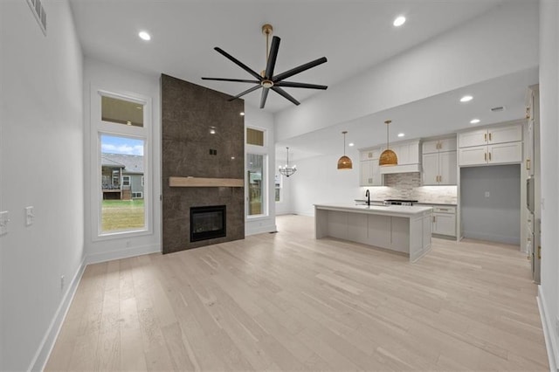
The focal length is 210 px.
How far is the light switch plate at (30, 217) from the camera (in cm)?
150.2
